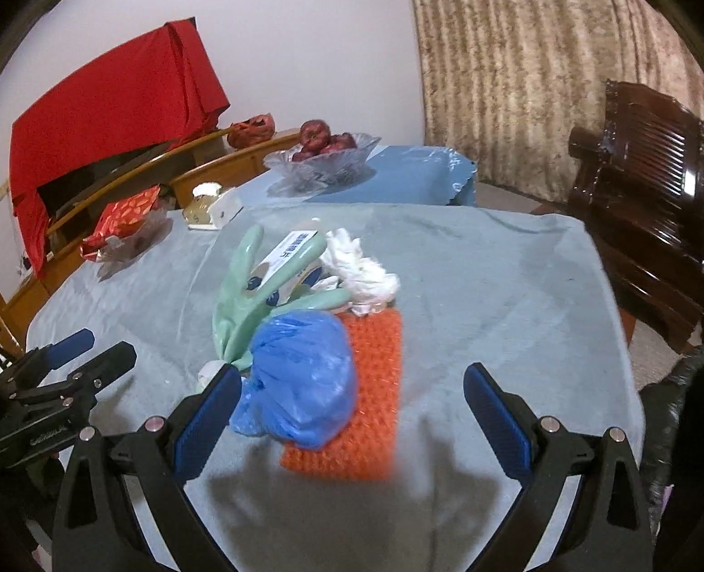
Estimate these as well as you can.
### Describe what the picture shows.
Black gripper jaws with blue pads reach toward a cloth-covered table holding a blue plastic bundle, a green rubber glove, a crumpled white item and an orange textured cloth, with a dark wooden chair and patterned curtains behind.

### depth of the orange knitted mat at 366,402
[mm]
~162 millimeters.

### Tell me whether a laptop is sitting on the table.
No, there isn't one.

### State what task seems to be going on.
The robot seems to be about to pick up or sort items from a cluttered pile on a table.

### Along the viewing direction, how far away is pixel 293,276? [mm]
~190 millimeters.

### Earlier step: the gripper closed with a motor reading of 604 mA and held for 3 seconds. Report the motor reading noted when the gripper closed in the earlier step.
The motor reading was 604 mA.

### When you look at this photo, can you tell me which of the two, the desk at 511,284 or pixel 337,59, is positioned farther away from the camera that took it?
Pixel 337,59.

